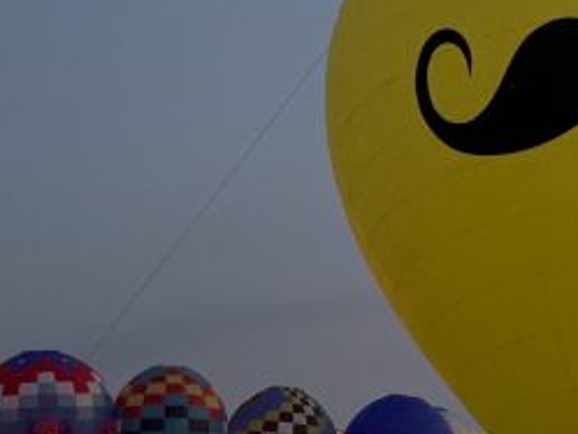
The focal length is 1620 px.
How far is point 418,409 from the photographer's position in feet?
141

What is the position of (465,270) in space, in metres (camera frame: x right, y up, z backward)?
(1.47, -0.45, -13.49)

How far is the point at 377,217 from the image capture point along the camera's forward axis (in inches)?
566

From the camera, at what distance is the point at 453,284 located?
537 inches

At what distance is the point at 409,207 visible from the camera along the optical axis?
1383 cm

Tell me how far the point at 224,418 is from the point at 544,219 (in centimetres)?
2682

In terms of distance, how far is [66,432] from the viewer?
113 feet

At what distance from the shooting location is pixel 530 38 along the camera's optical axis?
1296 cm

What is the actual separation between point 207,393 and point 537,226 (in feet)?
86.7

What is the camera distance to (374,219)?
47.3ft

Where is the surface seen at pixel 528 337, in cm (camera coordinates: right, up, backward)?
(196, -99, -1322)

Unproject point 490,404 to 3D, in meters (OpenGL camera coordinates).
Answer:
(1.74, -1.61, -13.81)

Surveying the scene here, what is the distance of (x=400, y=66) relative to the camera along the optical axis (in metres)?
13.8

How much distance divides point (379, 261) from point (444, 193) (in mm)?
1462

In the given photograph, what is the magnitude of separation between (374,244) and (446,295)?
3.61 ft

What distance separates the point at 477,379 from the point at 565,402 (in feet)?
3.19

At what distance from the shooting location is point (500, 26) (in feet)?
43.1
